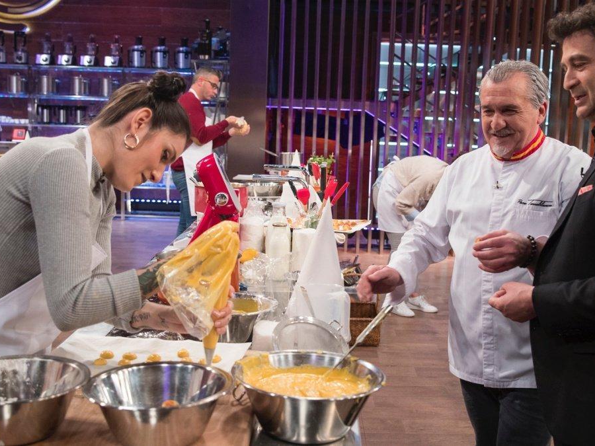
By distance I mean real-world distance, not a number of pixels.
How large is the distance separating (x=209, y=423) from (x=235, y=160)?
663 cm

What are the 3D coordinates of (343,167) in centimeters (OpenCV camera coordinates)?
(60, -73, 841)

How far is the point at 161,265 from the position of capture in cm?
127

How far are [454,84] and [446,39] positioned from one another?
567mm

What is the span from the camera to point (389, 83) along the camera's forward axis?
25.7 ft

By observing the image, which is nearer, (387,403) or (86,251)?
(86,251)

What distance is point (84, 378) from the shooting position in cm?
113

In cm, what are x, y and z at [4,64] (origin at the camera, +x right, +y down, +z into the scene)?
(-417, -227, 947)

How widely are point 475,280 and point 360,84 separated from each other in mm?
7053

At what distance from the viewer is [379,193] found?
572 centimetres

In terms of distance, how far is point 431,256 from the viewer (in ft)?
6.81

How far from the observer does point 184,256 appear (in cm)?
126

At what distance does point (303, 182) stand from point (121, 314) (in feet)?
8.30

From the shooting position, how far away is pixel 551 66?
25.9 feet

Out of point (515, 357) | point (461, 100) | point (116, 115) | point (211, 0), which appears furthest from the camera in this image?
point (211, 0)

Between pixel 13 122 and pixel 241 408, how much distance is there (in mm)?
9459

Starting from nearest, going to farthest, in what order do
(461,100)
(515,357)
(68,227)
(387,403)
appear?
(68,227)
(515,357)
(387,403)
(461,100)

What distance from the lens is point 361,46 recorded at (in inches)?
337

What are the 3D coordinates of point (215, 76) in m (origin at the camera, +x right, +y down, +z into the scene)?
(-0.74, -1.33, 5.88)

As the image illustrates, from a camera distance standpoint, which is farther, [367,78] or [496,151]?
[367,78]

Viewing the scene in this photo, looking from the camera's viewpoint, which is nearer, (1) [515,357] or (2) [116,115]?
(2) [116,115]

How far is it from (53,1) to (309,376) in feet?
32.8

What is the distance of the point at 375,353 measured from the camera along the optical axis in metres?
4.17
